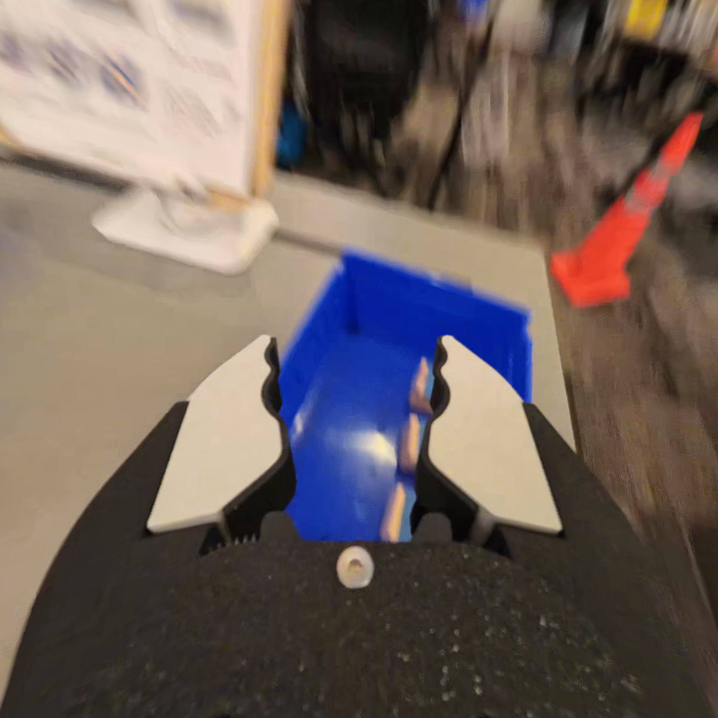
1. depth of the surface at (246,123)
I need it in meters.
0.287 metres
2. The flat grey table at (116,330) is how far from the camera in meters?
0.358 metres
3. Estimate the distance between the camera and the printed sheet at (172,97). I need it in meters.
0.285 metres
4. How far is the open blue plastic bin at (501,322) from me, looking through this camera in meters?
0.333 metres
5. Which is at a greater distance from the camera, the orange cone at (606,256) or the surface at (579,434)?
The orange cone at (606,256)
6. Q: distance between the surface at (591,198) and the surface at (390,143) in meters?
1.553 metres
